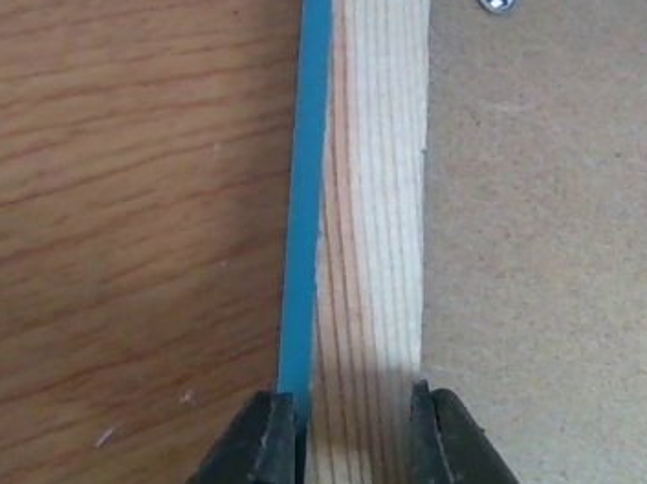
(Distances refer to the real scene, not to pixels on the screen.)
### Say how far the spot at (13, 259) is from the spot at (191, 340).
27 mm

### How far away does the spot at (433, 94) sit from the point where this was shot?
111 mm

### Say the depth of the spot at (352, 92).
102 mm

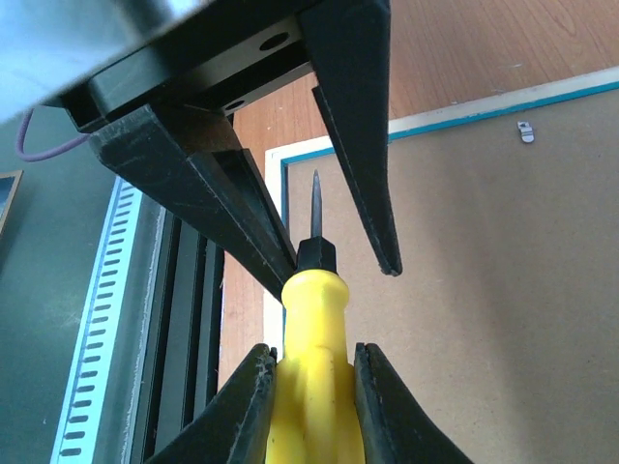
### Say how far the spot at (132, 196) is from the spot at (448, 45).
350 mm

### How far away does the spot at (397, 417) sit from the point where this was shot?
61 mm

### Say the depth of the spot at (250, 266).
111 mm

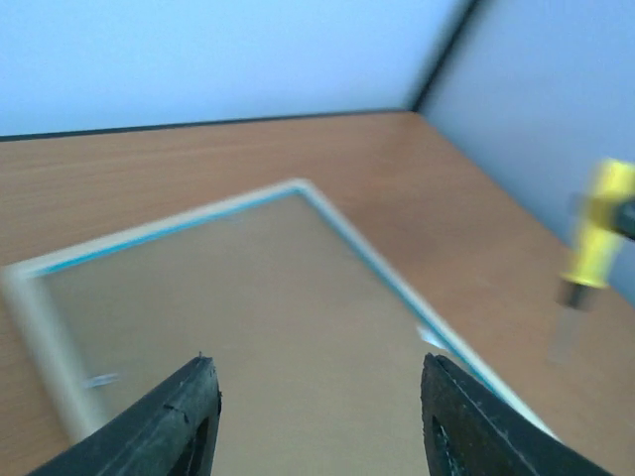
### Say how far the spot at (158, 119) is from the spot at (227, 134).
101 mm

### How far away does the spot at (395, 192) sit from the point where this was shot?
605 mm

### Say the depth of the spot at (227, 134).
569 mm

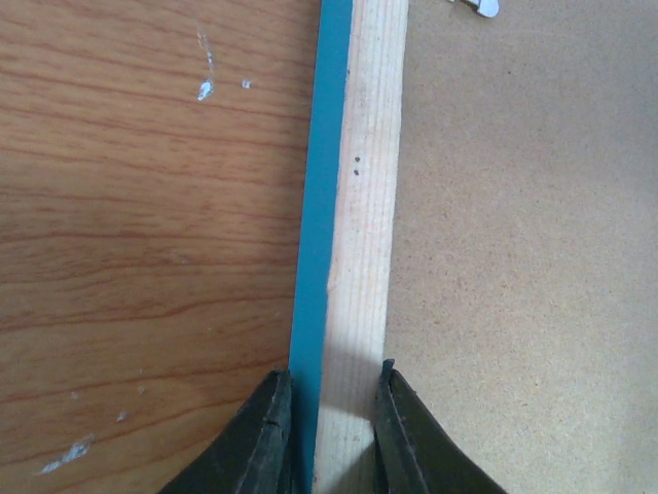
### Say how far the spot at (550, 226) is from the spot at (106, 83).
132 mm

### How far away does the spot at (512, 322) sit from the point where this was shot?
121 mm

### Say the depth of the spot at (106, 83).
84 mm

